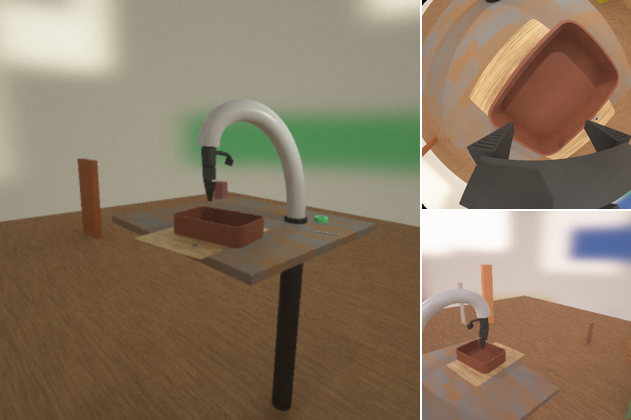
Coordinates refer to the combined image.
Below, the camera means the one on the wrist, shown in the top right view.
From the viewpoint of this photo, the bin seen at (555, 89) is 21.9 centimeters away.
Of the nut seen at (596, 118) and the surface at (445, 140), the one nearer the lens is the nut seen at (596, 118).
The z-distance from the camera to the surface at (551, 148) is 22.0 centimeters.
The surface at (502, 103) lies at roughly 24.3 centimeters from the camera.
